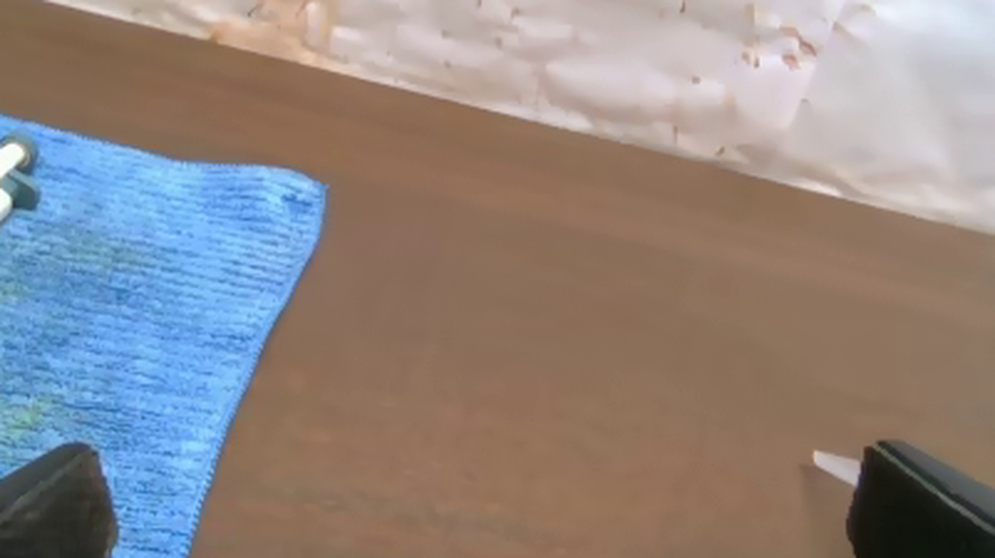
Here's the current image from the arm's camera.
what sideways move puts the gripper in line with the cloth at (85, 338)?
0.162m to the left
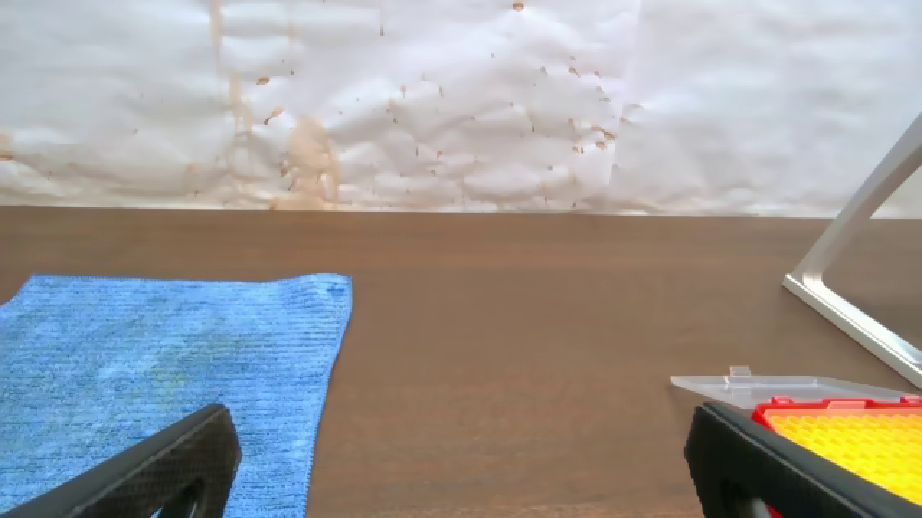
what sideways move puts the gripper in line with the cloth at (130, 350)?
0.259m to the left
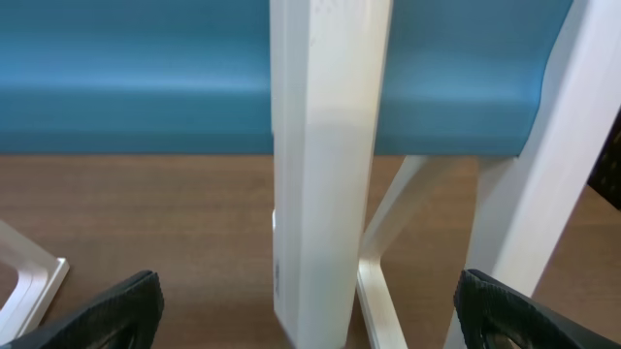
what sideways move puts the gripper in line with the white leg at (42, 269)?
0.221m to the left
